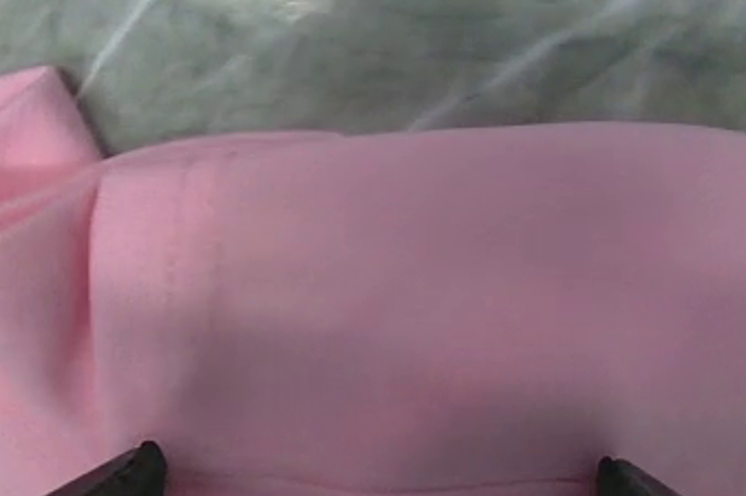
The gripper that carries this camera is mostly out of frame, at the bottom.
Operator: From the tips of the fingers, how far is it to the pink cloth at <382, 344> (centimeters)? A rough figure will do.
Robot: 2cm
